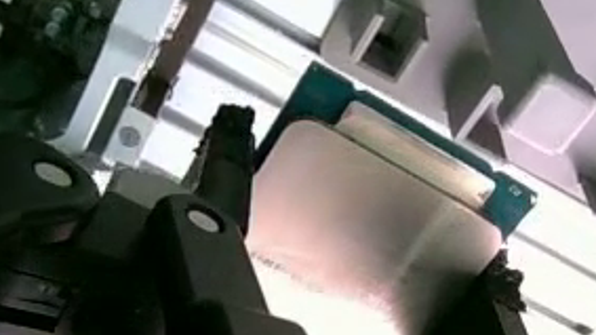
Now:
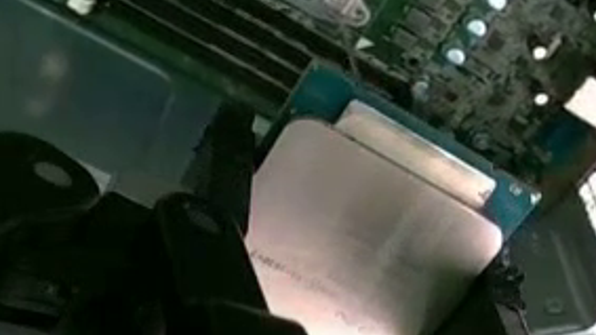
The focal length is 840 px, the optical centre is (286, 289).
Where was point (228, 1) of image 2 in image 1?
out of view
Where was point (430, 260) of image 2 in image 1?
moved
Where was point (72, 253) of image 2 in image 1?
on the gripper
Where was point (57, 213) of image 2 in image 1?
on the gripper
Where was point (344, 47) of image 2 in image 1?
out of view
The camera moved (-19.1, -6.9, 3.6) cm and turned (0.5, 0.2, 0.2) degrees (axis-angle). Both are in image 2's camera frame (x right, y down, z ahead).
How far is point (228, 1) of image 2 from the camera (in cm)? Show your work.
In image 1: out of view, so can't triangulate
Estimated depth: about 35.8 cm
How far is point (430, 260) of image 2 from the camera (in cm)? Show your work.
In image 1: it moved, so can't triangulate
Estimated depth: about 14.5 cm
